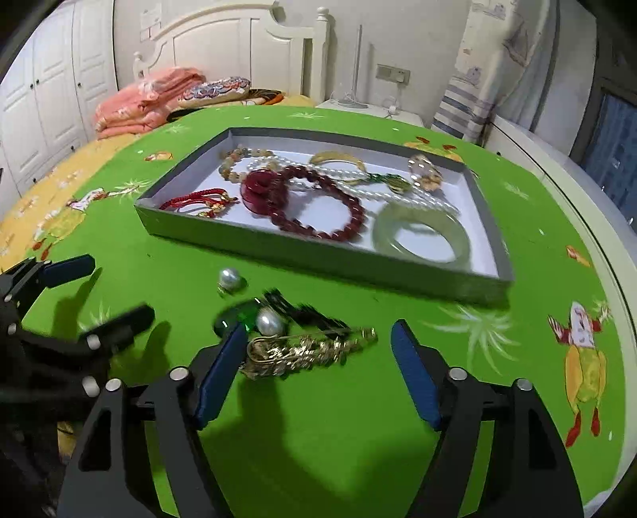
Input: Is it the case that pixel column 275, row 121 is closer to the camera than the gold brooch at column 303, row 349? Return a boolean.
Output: False
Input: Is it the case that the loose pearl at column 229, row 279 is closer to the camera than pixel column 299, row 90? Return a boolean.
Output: True
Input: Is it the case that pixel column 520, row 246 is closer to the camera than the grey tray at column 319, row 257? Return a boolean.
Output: False
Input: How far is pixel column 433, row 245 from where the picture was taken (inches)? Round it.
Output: 7
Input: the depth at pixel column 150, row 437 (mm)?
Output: 82
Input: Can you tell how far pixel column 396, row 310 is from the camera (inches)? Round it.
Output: 6
